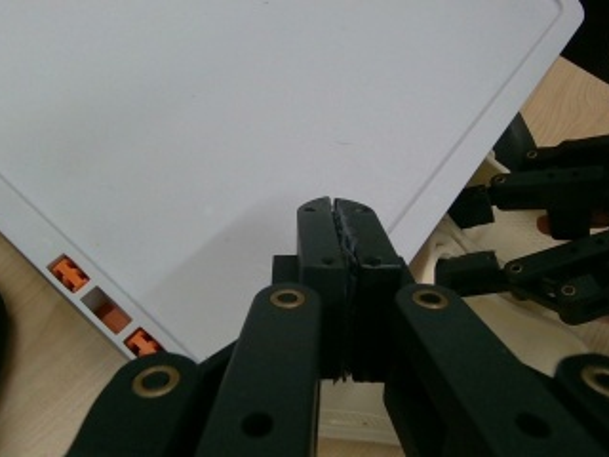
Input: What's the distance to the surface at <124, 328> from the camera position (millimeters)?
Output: 94 millimeters
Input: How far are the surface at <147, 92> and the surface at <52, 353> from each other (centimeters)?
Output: 19.1 centimeters
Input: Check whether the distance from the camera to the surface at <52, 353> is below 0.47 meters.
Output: yes
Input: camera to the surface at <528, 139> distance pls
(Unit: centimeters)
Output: 36.6 centimeters
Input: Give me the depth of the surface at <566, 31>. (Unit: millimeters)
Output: 182 millimeters
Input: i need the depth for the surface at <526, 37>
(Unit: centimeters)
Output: 17.7 centimeters
